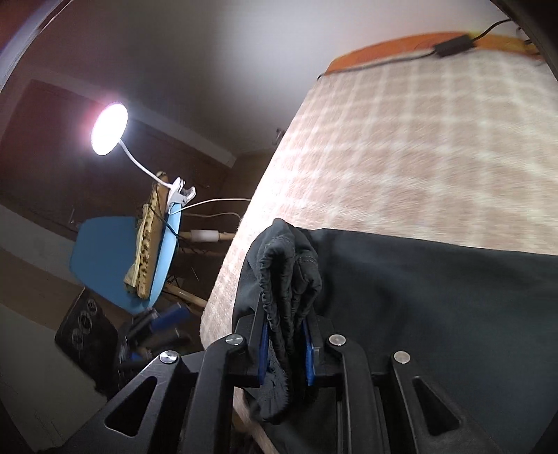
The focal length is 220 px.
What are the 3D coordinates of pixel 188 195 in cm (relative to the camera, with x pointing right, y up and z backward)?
(-26.2, 12.3, -54.8)

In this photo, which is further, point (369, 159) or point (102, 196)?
point (102, 196)

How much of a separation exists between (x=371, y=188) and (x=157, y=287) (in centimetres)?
51.2

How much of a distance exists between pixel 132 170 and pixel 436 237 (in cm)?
152.2

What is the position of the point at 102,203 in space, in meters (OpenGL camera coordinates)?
(-1.157, 0.233, -1.006)

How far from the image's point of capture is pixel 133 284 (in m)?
0.48

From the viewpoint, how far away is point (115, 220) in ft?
2.18

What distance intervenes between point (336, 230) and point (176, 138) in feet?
4.83

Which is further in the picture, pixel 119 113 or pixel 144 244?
pixel 144 244

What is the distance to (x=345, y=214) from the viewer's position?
7.56 inches

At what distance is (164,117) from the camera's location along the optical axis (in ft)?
3.59

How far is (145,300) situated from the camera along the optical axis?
0.48m

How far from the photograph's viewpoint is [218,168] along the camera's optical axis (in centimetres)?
146.3

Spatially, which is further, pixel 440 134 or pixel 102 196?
pixel 102 196

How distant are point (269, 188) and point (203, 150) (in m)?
1.29

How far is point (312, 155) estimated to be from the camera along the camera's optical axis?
0.26 metres

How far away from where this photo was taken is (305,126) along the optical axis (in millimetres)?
301

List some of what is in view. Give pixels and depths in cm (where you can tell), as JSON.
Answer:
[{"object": "pants", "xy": [436, 300], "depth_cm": 10.7}, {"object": "bunched elastic waistband", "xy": [289, 276], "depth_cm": 9.3}, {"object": "clip lamp", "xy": [110, 129]}, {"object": "blue chair", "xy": [115, 258], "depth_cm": 62.7}]
